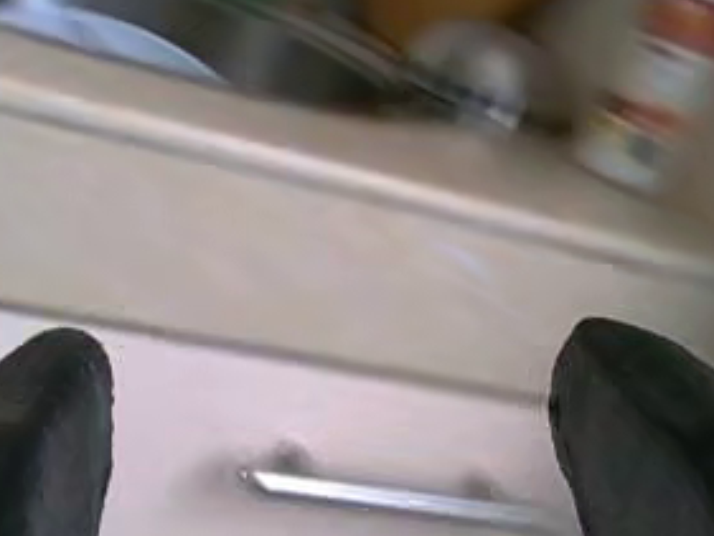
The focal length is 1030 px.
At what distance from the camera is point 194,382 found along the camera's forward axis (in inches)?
16.69

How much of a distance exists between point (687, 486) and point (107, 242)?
0.330 m

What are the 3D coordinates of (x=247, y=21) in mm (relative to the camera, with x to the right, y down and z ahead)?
(-84, -188, 787)

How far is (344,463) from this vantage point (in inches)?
18.43

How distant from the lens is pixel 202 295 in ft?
1.332

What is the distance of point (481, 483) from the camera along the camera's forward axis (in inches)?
19.66

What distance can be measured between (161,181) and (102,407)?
294mm

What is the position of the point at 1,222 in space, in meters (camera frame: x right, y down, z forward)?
(-0.130, -0.017, 0.365)

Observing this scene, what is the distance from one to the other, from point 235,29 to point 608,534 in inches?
28.93

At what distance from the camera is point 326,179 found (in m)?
0.402

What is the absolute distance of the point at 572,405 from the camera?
10.1 cm

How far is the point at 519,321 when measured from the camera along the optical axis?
0.464 m

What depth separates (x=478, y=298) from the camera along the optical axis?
0.451 m

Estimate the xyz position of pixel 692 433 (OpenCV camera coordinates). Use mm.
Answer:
(24, 12, 78)

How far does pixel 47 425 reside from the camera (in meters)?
0.073
